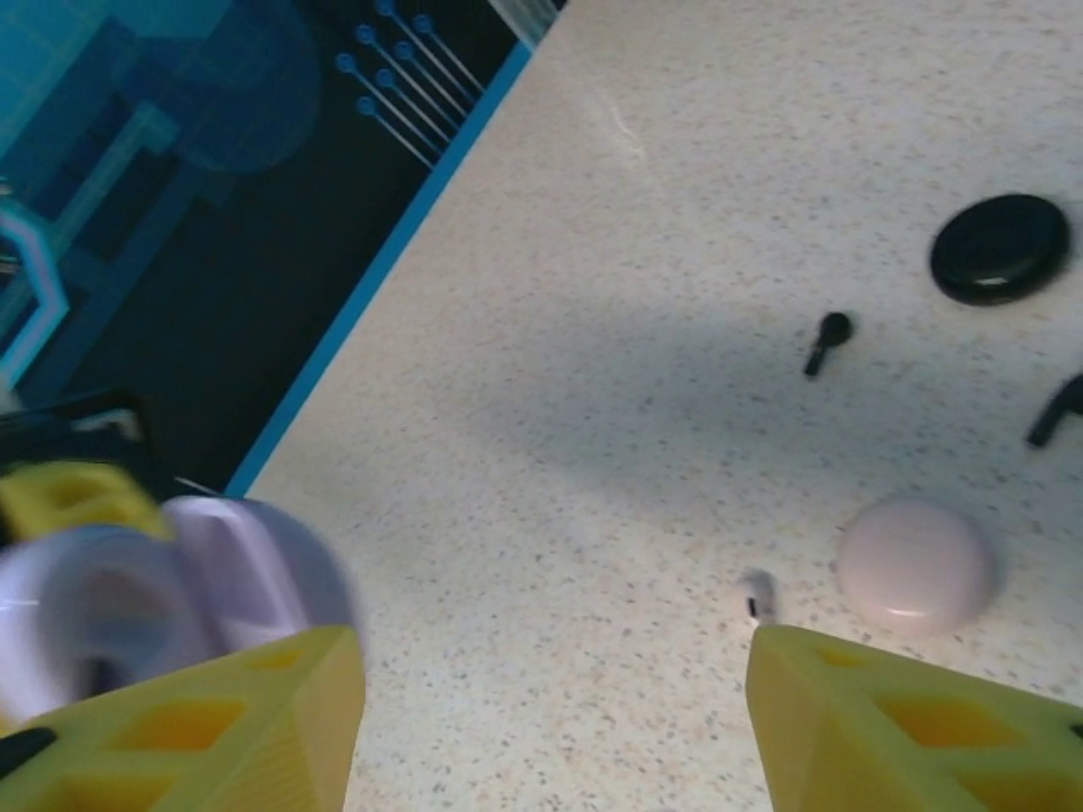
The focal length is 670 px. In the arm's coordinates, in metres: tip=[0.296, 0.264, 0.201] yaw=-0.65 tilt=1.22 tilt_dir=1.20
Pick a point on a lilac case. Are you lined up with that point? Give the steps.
Lilac case: pixel (153, 584)
Spot straight below the gripper: (908, 810)
Gap right in the image ≈ -0.040 m
Gap up in the image ≈ 0.008 m
Image right, in the arm's axes = (cos(yaw), sin(yaw)) = (cos(-0.65), sin(-0.65)) = (0.796, -0.605)
Image up, in the arm's axes = (-sin(yaw), cos(yaw)) = (0.605, 0.796)
Move = gap right × image right + gap up × image up = -0.040 × (0.796, -0.605) + 0.008 × (0.605, 0.796) = (-0.027, 0.031) m
Target = tip + move = (0.296, 0.264) + (-0.027, 0.031) = (0.269, 0.295) m
Distance to move = √((-0.027)² + 0.031²) = 0.041 m
Lined up (within 0.02 m)? 0.041 ≥ 0.02, so no
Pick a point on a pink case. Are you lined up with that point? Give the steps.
Pink case: pixel (914, 564)
Spot straight below the gripper: (908, 810)
Gap right in the image ≈ 0.030 m
Gap up in the image ≈ 0.068 m
Image right, in the arm's axes = (cos(yaw), sin(yaw)) = (cos(-0.65), sin(-0.65)) = (0.796, -0.605)
Image up, in the arm's axes = (-sin(yaw), cos(yaw)) = (0.605, 0.796)
Move = gap right × image right + gap up × image up = 0.030 × (0.796, -0.605) + 0.068 × (0.605, 0.796) = (0.065, 0.036) m
Target = tip + move = (0.296, 0.264) + (0.065, 0.036) = (0.361, 0.300) m
Distance to move = √(0.065² + 0.036²) = 0.074 m
Lined up (within 0.02 m)? 0.074 ≥ 0.02, so no
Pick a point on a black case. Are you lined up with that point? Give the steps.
Black case: pixel (999, 249)
Spot straight below the gripper: (908, 810)
Gap right in the image ≈ 0.100 m
Gap up in the image ≈ 0.182 m
Image right, in the arm's axes = (cos(yaw), sin(yaw)) = (cos(-0.65), sin(-0.65)) = (0.796, -0.605)
Image up, in the arm's axes = (-sin(yaw), cos(yaw)) = (0.605, 0.796)
Move = gap right × image right + gap up × image up = 0.100 × (0.796, -0.605) + 0.182 × (0.605, 0.796) = (0.190, 0.084) m
Target = tip + move = (0.296, 0.264) + (0.190, 0.084) = (0.486, 0.348) m
Distance to move = √(0.190² + 0.084²) = 0.208 m
Lined up (within 0.02 m)? 0.208 ≥ 0.02, so no
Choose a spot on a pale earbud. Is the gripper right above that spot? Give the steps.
Pale earbud: pixel (757, 592)
Spot straight below the gripper: (908, 810)
Gap right in the image ≈ -0.033 m
Gap up in the image ≈ 0.082 m
Image right, in the arm's axes = (cos(yaw), sin(yaw)) = (cos(-0.65), sin(-0.65)) = (0.796, -0.605)
Image up, in the arm's axes = (-sin(yaw), cos(yaw)) = (0.605, 0.796)
Move = gap right × image right + gap up × image up = -0.033 × (0.796, -0.605) + 0.082 × (0.605, 0.796) = (0.023, 0.085) m
Target = tip + move = (0.296, 0.264) + (0.023, 0.085) = (0.319, 0.349) m
Distance to move = √(0.023² + 0.085²) = 0.088 m
Lined up (within 0.02 m)? 0.088 ≥ 0.02, so no
